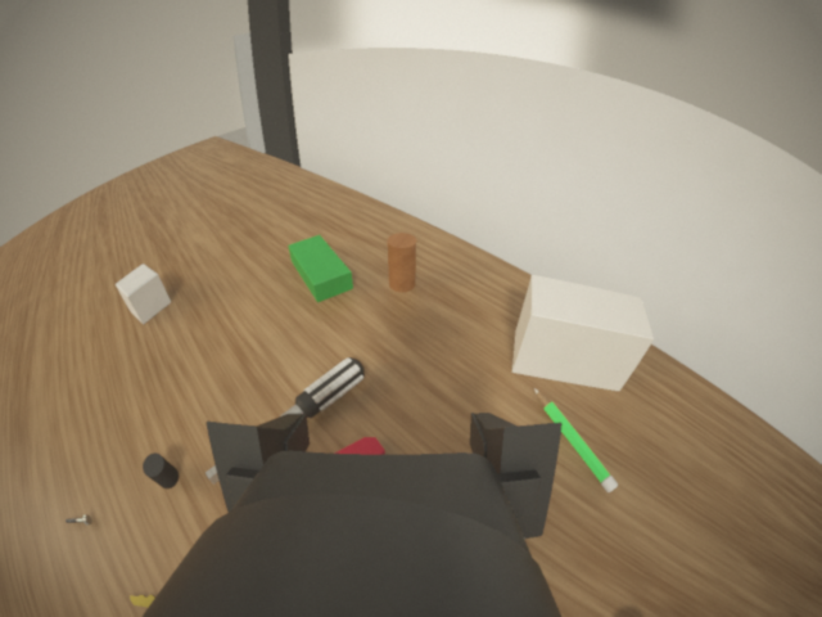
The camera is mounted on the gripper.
Q: Estimate the left/right move needed to align the gripper with the screwdriver. [m]
A: 0.045 to the left
Q: Could you estimate how far the pencil is from the fingertips of the gripper? [m] Number only.
A: 0.125
Q: Looking down the gripper's axis, how far ahead of the tips is the block near (579, 334)? [m] Number only.
A: 0.062
Q: Compute the distance along the gripper's forward axis from the finger tips to the cylinder. [m] Number only.
A: 0.148
Q: In the direction the gripper is pointing, how far off is the cap? [m] Number only.
A: 0.010
Q: How far off are the gripper fingertips from the block near (320, 268)? [m] Number only.
A: 0.188
